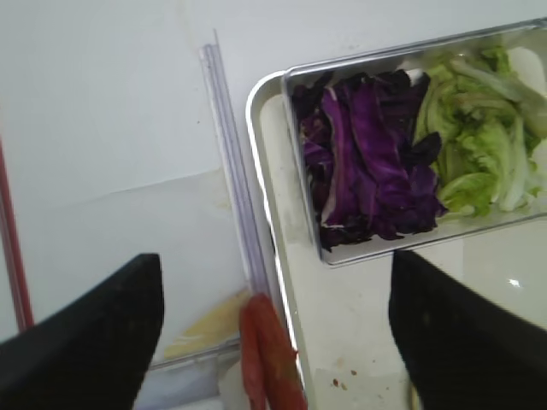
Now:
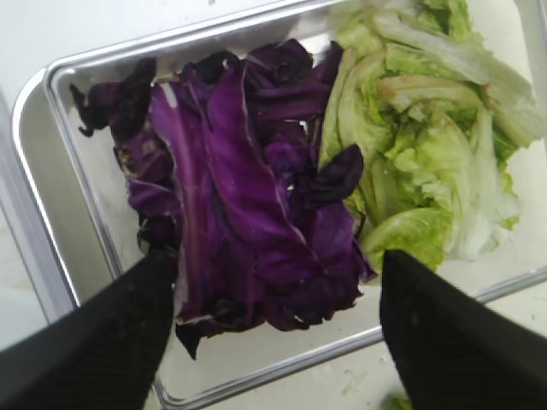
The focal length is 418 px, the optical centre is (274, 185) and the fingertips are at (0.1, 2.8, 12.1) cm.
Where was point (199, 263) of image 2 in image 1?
[343, 188]
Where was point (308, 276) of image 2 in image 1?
[405, 205]
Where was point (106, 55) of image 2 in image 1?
[311, 67]
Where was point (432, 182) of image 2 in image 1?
[485, 156]
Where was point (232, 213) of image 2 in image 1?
[365, 159]
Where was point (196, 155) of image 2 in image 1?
[345, 127]
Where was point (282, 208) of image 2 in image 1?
[397, 157]
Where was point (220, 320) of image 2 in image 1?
[347, 230]
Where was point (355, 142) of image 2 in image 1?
[436, 131]
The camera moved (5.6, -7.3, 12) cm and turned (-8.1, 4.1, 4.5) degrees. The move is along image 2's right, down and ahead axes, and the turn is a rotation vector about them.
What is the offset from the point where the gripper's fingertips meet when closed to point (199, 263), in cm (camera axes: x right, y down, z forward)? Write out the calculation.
Match in image 1: (343, 188)
Lens distortion: small
Without the rotation = (343, 188) rotated by (8.1, -4.1, -4.5) degrees = (311, 125)
Shift in y = 125 − 263 = -138 px
Pixels from centre = 125 − 185 = -60 px
Depth = (focal length × move down − pixels from centre × move ahead) / shift = (418 × (-7.3) − (-60) × 12) / (-138) = (-3051.4 − (-720)) / (-138) = -2331.4 / (-138) = 16.9 cm
Right of the camera = (x − centre x) × depth / focal length = (199 − 274) × 16.9 / 418 = -3.0 cm
Down from the camera = (y − centre y) × depth / focal length = (263 − 185) × 16.9 / 418 = 3.2 cm
Offset = (right, down, depth) − fingertips = (-3.0, 3.2, 16.9) − (0.1, 2.8, 12.1) = (-3.1, 0.4, 4.8) cm
Between the fingers? no
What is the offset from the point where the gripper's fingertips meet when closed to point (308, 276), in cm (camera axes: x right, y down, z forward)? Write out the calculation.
Match in image 1: (405, 205)
Lens distortion: small
Without the rotation = (405, 205) rotated by (8.1, -4.1, -4.5) degrees = (372, 137)
Shift in y = 137 − 276 = -139 px
Pixels from centre = 137 − 185 = -48 px
Depth = (focal length × move down − pixels from centre × move ahead) / shift = (418 × (-7.3) − (-48) × 12) / (-139) = (-3051.4 − (-576)) / (-139) = -2475.4 / (-139) = 17.8 cm
Right of the camera = (x − centre x) × depth / focal length = (308 − 274) × 17.8 / 418 = 1.4 cm
Down from the camera = (y − centre y) × depth / focal length = (276 − 185) × 17.8 / 418 = 3.9 cm
Offset = (right, down, depth) − fingertips = (1.4, 3.9, 17.8) − (0.1, 2.8, 12.1) = (1.3, 1.1, 5.7) cm
Between the fingers? no
